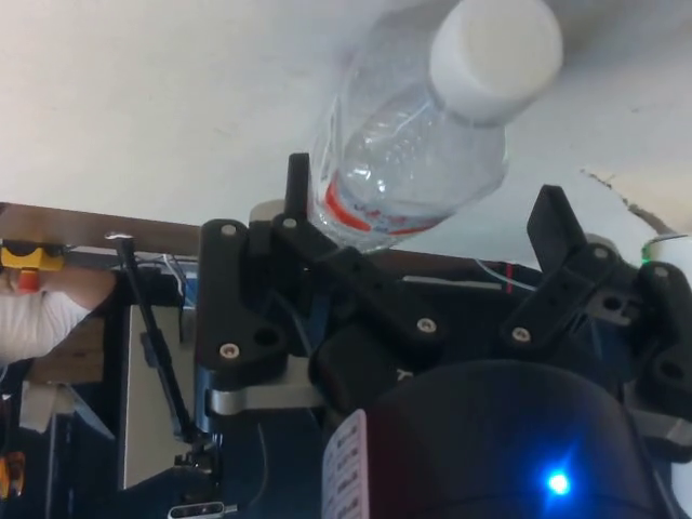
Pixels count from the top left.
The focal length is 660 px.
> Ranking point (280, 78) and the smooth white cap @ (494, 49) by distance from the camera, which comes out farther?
Point (280, 78).
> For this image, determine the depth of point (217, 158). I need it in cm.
41.1 cm.
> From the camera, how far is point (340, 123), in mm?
231 mm.
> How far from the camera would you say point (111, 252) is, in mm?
1408 mm.
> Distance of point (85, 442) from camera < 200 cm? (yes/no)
No.
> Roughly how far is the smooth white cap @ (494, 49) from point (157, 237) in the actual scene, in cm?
90.3 cm.
